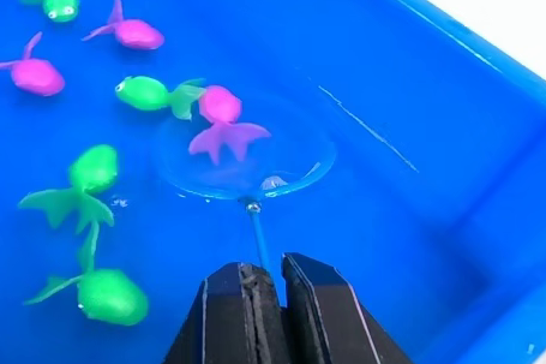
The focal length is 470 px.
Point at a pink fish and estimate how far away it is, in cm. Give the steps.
Pixel: (222, 117)
Edge pixels: (199, 109), (244, 158)
Apparent size = √((244 − 199)² + (158 − 109)²) = 67 px
Actual size ≈ 2.9 cm
Depth = focal length × actual size ÷ apparent size = 470 × 2.9 ÷ 67 = 20.3 cm
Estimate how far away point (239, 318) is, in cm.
6.9
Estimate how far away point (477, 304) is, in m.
0.173
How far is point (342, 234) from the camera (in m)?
0.184
